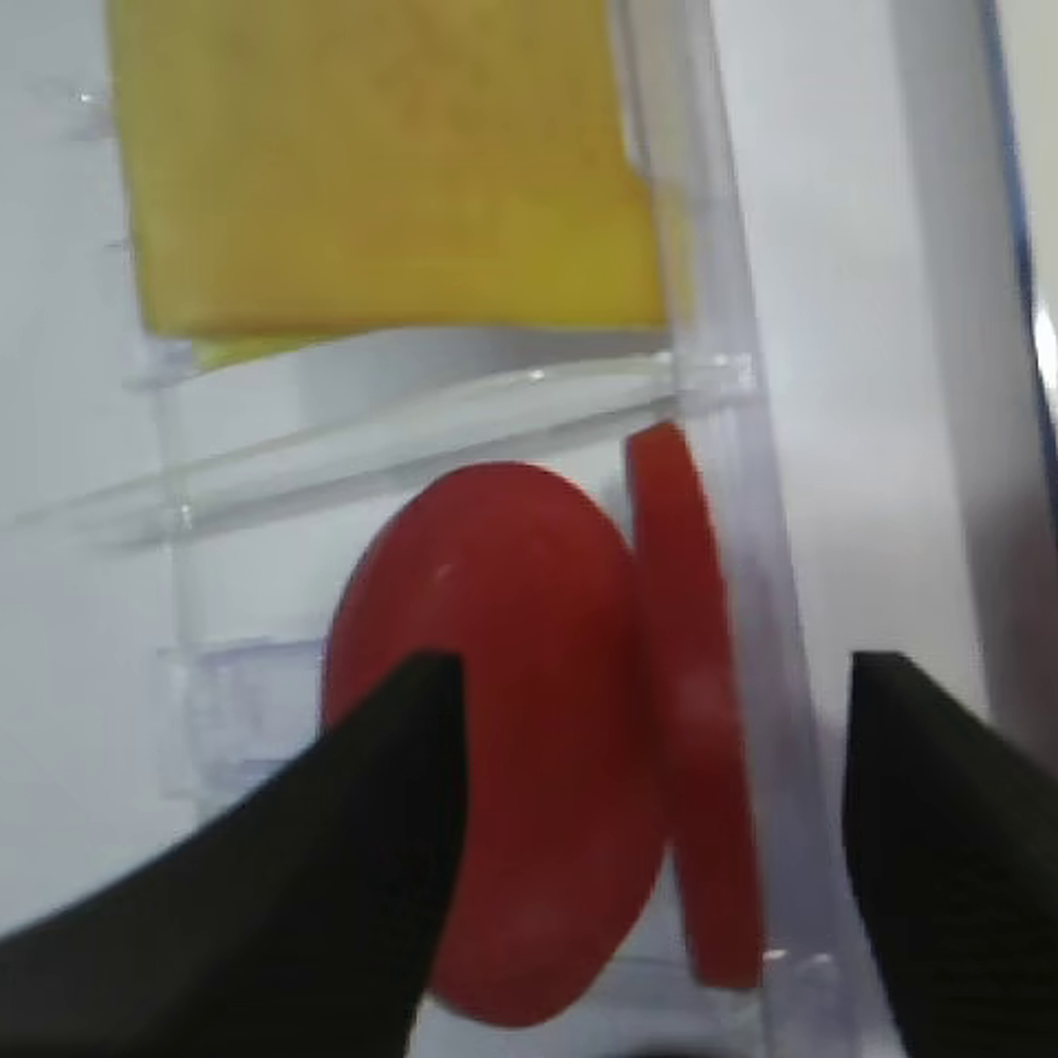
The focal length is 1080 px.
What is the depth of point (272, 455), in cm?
27.3
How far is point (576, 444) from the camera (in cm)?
22.3
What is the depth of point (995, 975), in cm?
7.5
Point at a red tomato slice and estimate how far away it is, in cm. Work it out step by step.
Position in the image: (677, 552)
Edges: (661, 426), (731, 986)
Apparent span = √((731 − 661)² + (986 − 426)²) = 564 px
Real span ≈ 7.5 cm
Depth = focal length × real span ÷ apparent span = 1080 × 7.5 ÷ 564 = 14.4 cm
